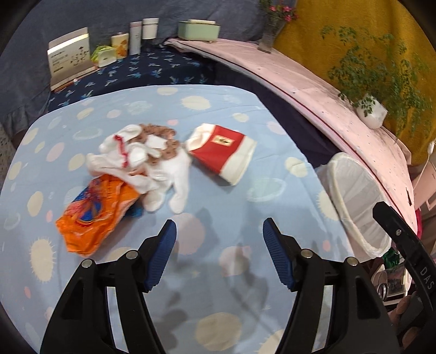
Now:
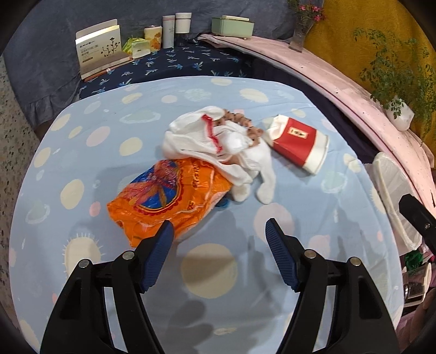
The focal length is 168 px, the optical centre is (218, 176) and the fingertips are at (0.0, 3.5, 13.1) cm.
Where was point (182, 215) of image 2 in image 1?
[100, 223]
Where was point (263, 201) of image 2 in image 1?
[174, 211]
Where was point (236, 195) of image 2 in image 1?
[147, 205]
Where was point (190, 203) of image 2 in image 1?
[105, 213]
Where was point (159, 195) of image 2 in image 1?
[91, 210]
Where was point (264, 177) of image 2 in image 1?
[177, 188]
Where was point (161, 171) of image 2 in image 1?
[93, 189]
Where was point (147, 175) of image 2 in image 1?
[84, 193]
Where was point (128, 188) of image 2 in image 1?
[72, 206]
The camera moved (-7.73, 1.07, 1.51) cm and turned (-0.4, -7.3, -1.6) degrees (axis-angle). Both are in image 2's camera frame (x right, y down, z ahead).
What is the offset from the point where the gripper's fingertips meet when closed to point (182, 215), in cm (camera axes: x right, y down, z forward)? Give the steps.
Same point in image 1: (100, 223)
Lens distortion: too large to triangulate
Estimated depth ~ 13.1 cm
Right of the camera ~ -3.0 cm
Down from the camera ~ 3.1 cm
Offset = (right, down, depth) - fingertips = (-3.0, 3.1, 13.1) - (0.0, 3.5, 13.1) = (-3.0, -0.4, 0.0) cm
Would the fingertips close on that exact spot? maybe
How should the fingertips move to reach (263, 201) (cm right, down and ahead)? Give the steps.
Same point in image 1: (174, 211)
Lens distortion: small
With the camera's turn undone = (174, 211) rotated by (0.4, 7.3, 1.6) degrees = (195, 208)
Parallax in x = 195 - 263 = -68 px
Pixels from centre = 195 - 218 = -23 px
Depth = (focal length * move right - pixels from centre * move ahead) / parallax = (168 * (-7.73) - (-23) * 1.51) / (-68) = (-1298.64 - (-34.73)) / (-68) = -1263.91 / (-68) = 18.6 cm
Right of the camera = (x - centre x) * depth / focal length = (263 - 218) * 18.6 / 168 = 5.0 cm
Down from the camera = (y - centre y) * depth / focal length = (201 - 176) * 18.6 / 168 = 2.8 cm
Offset = (right, down, depth) - fingertips = (5.0, 2.8, 18.6) - (0.0, 3.5, 13.1) = (5.0, -0.7, 5.5) cm
Would the fingertips close on that exact spot? no
